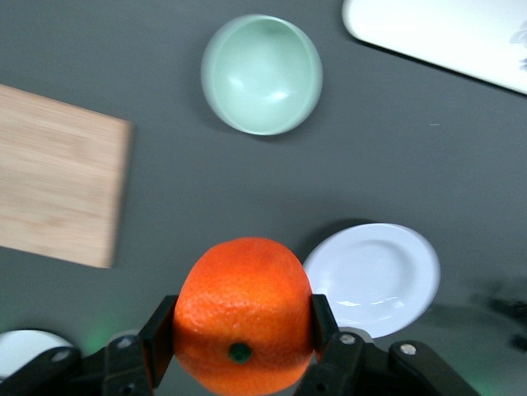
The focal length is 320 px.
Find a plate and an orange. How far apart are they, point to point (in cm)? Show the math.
Plate: pixel (375, 271), depth ≈ 52.9 cm
Orange: pixel (242, 327), depth ≈ 12.5 cm
Offset across the image ≈ 20.3 cm
Depth offset = 52.9 − 12.5 = 40.4 cm
Total distance = √(offset across the image² + depth offset²) = √(20.3² + 40.4²) = 45.2 cm
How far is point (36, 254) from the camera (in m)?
0.509
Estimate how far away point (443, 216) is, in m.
0.513
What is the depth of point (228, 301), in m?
0.128
